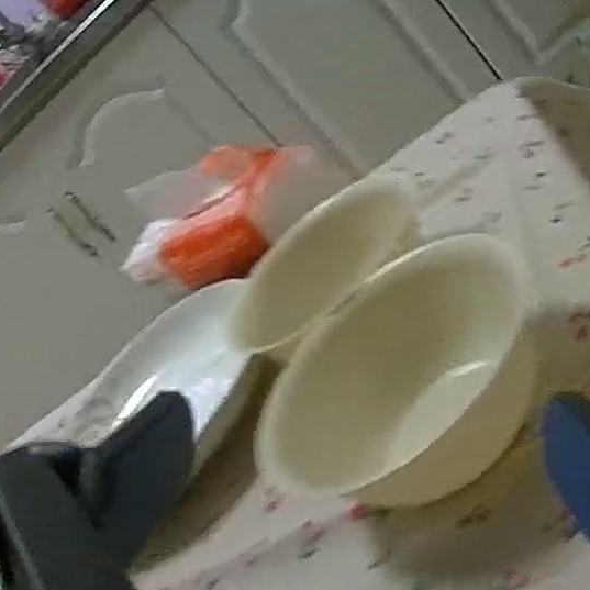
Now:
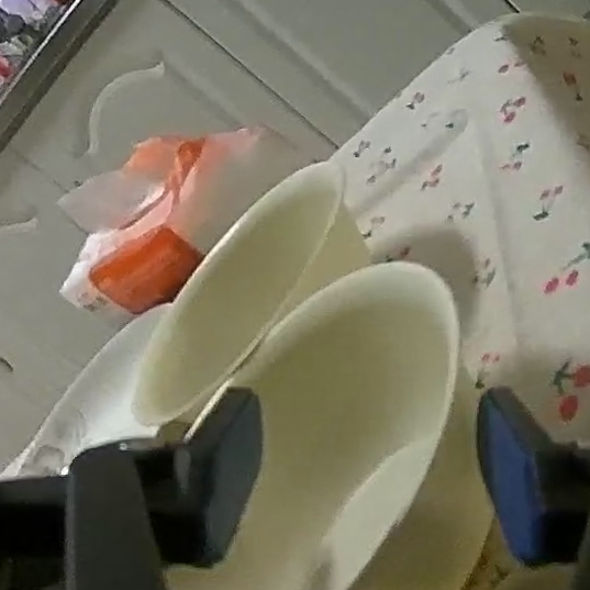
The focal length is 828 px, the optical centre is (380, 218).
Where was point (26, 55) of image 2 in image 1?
[31, 65]
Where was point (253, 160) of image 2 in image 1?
[311, 170]
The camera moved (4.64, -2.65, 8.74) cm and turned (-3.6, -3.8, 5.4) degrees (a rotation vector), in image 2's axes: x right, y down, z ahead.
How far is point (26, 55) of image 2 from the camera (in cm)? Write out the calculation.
Match in image 1: (31, 65)
Lens distortion: too large to triangulate
Depth ≈ 159.7 cm
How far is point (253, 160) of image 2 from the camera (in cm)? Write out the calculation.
Match in image 1: (311, 170)
Lens distortion: small
Without the rotation = (311, 170) rotated by (3.6, 3.8, -5.4) degrees = (359, 122)
Shift in x = 359 - 253 = 106 px
Pixels from centre = 359 - 380 = -21 px
Depth = (focal length × move right - pixels from centre × move ahead) / shift = (828 × 4.64 - (-21) × 8.74) / 106 = (3841.92 - (-183.54)) / 106 = 4025.46 / 106 = 38.0 cm
